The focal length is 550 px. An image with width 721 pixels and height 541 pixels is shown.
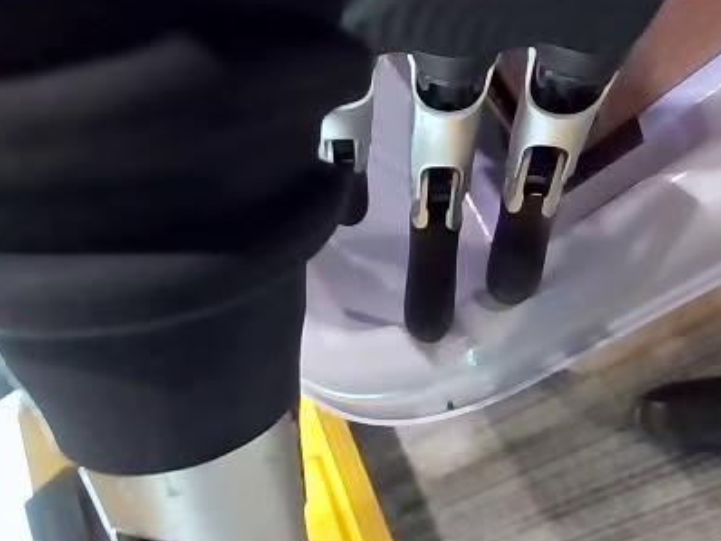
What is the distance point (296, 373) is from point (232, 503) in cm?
1.6

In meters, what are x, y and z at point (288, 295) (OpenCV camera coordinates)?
(-0.008, 0.003, 0.061)

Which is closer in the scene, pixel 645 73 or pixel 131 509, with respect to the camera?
pixel 131 509

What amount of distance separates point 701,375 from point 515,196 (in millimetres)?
516

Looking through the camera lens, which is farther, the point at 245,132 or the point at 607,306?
the point at 607,306

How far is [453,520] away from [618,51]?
648 millimetres

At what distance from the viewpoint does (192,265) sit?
5.1 cm

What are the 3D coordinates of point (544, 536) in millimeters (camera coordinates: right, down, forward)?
(203, 293, 578)

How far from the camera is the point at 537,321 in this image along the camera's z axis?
6.32 inches

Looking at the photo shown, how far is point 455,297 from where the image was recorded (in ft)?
0.535

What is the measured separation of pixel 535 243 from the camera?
0.456ft

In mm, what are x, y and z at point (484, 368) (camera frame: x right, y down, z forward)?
(38, 29, 163)

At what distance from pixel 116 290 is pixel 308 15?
2.9 cm

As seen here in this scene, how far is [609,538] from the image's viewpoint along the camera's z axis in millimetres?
547

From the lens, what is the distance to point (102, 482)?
0.059 meters

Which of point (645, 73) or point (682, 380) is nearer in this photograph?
point (645, 73)

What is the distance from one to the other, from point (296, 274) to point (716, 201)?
5.61 inches

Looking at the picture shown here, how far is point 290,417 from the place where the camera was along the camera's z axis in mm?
64

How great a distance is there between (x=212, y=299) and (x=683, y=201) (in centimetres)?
15.0

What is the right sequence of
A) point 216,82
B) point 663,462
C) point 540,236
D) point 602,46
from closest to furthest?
point 216,82, point 602,46, point 540,236, point 663,462

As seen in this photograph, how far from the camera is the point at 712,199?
0.506 ft

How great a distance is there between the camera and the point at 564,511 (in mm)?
573

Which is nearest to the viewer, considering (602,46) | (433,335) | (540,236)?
(602,46)
